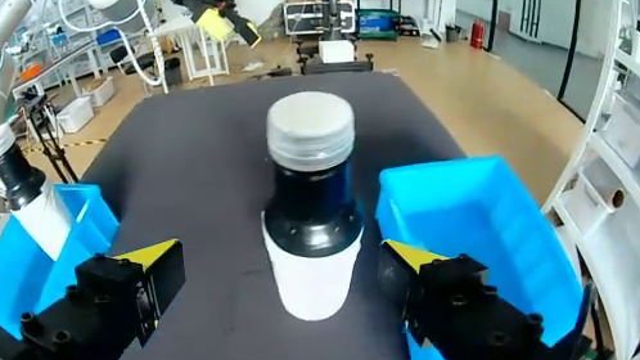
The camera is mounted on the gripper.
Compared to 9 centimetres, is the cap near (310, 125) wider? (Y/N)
N
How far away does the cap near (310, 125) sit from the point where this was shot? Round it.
12 centimetres
